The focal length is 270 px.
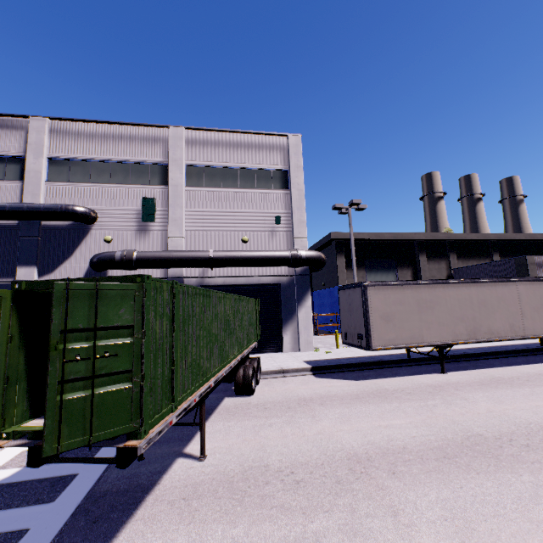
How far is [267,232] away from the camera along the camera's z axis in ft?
59.6

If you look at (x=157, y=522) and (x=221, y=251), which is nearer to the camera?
(x=157, y=522)

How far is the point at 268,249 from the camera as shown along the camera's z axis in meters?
18.0

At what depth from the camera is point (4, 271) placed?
1522cm

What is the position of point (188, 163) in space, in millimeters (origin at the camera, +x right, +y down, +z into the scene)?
(-5446, -7122, 17875)

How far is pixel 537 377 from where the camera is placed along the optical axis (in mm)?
10633

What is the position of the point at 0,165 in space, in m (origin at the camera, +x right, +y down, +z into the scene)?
(-16.02, -6.29, 16.05)

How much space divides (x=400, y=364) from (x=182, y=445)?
36.4 feet

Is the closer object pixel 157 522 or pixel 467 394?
pixel 157 522

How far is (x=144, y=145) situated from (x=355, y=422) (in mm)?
19062

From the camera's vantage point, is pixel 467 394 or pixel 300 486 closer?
pixel 300 486

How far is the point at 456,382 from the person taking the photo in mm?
10414

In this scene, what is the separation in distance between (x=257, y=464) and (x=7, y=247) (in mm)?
18504

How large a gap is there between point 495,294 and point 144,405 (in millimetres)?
14860

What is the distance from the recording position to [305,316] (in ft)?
57.7

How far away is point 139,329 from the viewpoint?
367 centimetres

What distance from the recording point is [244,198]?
18203 millimetres

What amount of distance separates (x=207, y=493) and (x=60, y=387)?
10.6ft

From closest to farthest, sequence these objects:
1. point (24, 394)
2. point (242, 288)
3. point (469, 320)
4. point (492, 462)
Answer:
1. point (24, 394)
2. point (492, 462)
3. point (469, 320)
4. point (242, 288)

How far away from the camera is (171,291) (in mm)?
4680

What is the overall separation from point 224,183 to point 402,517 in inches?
703

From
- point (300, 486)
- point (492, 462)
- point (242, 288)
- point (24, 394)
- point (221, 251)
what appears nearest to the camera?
point (24, 394)

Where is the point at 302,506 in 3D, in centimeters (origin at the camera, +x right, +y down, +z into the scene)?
(49, 370, 427)
